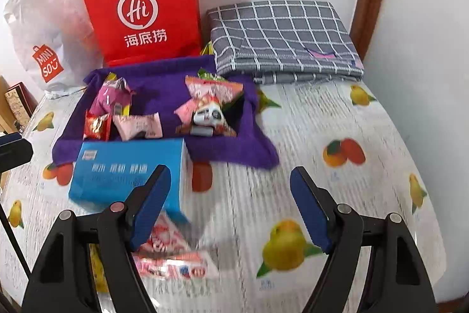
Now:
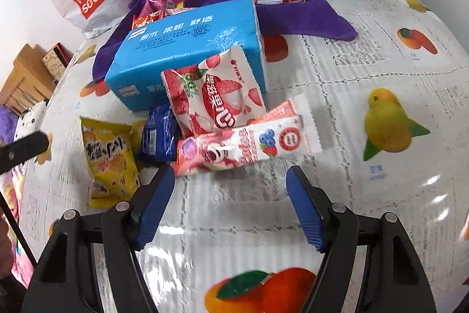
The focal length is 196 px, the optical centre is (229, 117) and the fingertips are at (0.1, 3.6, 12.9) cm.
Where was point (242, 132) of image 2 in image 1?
[168, 265]
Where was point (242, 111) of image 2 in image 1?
[170, 243]
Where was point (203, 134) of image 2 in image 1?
[145, 258]
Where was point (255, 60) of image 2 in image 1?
[177, 215]
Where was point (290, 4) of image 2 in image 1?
[219, 139]
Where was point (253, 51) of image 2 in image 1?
[176, 211]
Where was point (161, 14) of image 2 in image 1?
[109, 121]
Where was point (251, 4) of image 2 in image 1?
[180, 150]
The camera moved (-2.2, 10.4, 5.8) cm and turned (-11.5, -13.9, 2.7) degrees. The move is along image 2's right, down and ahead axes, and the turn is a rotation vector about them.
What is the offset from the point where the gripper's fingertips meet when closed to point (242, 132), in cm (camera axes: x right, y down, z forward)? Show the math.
Same point in image 1: (168, 265)
Lens distortion: too large to triangulate
Depth ≈ 12.4 cm
Right of the camera = (x - centre x) * depth / focal length = (242 - 229) * 12.4 / 196 = 0.8 cm
Down from the camera = (y - centre y) * depth / focal length = (132 - 117) * 12.4 / 196 = 0.9 cm
Offset = (right, down, depth) - fingertips = (0.8, 0.9, 12.4) - (0.1, 3.6, 12.9) = (0.7, -2.7, -0.5) cm
Is that point where the fingertips would close? no
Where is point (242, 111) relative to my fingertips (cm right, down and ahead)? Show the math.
Same point in image 1: (170, 243)
Lens distortion: too large to triangulate
Depth ≈ 14.8 cm
Right of the camera = (x - centre x) * depth / focal length = (242 - 229) * 14.8 / 196 = 1.0 cm
Down from the camera = (y - centre y) * depth / focal length = (111 - 117) * 14.8 / 196 = -0.5 cm
Offset = (right, down, depth) - fingertips = (1.0, -0.5, 14.8) - (0.1, 3.6, 12.9) = (0.9, -4.1, 1.9) cm
Is that point where the fingertips would close? no
